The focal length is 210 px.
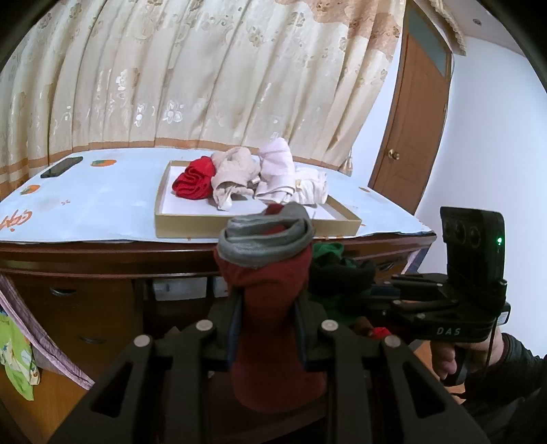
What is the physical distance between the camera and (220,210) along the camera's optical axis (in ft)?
0.998

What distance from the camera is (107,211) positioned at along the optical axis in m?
0.230

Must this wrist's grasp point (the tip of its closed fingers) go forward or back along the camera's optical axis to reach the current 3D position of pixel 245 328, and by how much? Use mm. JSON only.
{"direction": "back", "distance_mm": 27}

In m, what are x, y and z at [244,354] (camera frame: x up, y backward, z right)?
(-0.067, -0.103, -0.013)

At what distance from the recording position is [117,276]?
20.9 cm

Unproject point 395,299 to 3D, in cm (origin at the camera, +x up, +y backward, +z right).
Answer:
(-5.5, -14.6, 10.7)

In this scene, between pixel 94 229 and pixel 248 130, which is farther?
pixel 248 130

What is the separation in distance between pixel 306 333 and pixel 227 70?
76.4 cm

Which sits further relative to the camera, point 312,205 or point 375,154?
point 375,154

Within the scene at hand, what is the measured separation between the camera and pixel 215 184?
0.937 ft

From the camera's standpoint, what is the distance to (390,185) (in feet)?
4.116

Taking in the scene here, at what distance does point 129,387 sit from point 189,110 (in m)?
0.750

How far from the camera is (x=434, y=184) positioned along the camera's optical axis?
1416 mm

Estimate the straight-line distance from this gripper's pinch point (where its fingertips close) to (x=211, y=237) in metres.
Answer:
0.128

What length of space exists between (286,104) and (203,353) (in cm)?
82.9

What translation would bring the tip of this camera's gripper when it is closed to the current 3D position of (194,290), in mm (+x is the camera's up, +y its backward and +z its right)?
(-61, -197, -122)

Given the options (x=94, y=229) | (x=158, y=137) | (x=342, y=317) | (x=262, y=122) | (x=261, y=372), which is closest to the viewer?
(x=261, y=372)

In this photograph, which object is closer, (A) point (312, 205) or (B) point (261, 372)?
(B) point (261, 372)

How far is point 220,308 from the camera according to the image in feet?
0.300

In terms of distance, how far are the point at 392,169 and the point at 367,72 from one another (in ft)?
2.359

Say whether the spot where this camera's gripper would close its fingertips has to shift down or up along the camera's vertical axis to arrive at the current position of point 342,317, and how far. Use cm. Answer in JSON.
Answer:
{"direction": "down", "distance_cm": 3.8}

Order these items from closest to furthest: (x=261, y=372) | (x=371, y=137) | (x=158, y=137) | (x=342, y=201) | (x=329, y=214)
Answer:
(x=261, y=372)
(x=329, y=214)
(x=342, y=201)
(x=158, y=137)
(x=371, y=137)

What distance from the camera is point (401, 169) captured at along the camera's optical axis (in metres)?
1.215

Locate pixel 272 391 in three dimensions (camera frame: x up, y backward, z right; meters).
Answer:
(-0.103, -0.108, 0.003)

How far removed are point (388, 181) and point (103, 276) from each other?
1507mm

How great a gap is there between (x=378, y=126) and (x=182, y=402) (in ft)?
4.316

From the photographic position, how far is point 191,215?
214 millimetres
